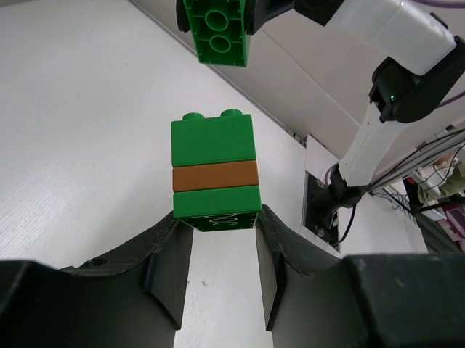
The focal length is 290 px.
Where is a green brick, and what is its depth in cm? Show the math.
Position in the image: (221, 139)
Edge pixels: (172, 141), (253, 134)
Apparent size = √((253 − 172)² + (141 − 134)²) = 81 px
Physical size ≈ 3.1 cm
Depth = focal length × physical size ÷ apparent size = 290 × 3.1 ÷ 81 = 11.1 cm
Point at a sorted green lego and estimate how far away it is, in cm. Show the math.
Position in the image: (221, 40)
Edge pixels: (192, 33), (245, 33)
Apparent size = 245 − 192 = 53 px
Physical size ≈ 2.7 cm
Depth = focal length × physical size ÷ apparent size = 290 × 2.7 ÷ 53 = 14.8 cm
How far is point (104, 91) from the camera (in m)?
0.51
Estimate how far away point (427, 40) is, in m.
0.34
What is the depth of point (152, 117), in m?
0.55
